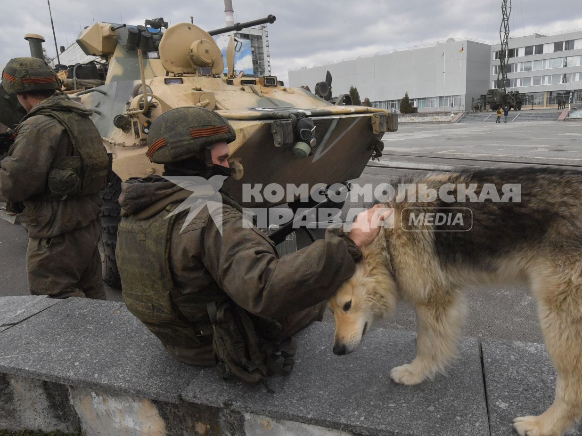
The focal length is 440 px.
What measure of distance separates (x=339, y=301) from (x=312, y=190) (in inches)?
140

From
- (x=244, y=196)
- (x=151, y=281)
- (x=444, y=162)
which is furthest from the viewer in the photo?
(x=444, y=162)

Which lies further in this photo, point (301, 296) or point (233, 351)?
point (233, 351)

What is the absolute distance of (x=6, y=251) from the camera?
6690 mm

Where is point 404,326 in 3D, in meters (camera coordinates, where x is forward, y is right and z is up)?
(3.77, 0.99, -0.94)

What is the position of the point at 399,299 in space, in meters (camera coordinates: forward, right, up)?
(2.29, 0.58, -0.43)

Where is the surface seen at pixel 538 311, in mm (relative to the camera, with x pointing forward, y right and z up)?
(1798, 1062, -402)

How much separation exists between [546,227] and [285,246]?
12.5 ft

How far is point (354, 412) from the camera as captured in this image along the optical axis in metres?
1.95

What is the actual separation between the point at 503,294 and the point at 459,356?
2096 mm

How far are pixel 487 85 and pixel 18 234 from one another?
57.5m

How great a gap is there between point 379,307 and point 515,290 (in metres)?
2.72

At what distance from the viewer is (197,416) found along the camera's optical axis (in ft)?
7.36

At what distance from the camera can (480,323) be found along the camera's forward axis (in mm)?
3660

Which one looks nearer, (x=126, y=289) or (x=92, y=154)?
(x=126, y=289)

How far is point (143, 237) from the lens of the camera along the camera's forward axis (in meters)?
2.07

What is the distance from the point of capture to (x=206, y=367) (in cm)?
242

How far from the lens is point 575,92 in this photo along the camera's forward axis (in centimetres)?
4620

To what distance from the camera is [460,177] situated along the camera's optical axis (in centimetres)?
220

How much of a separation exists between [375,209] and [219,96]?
363cm

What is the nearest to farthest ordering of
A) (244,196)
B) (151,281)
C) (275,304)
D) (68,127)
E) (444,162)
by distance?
(275,304) → (151,281) → (68,127) → (244,196) → (444,162)

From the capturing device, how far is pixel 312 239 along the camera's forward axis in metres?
5.53
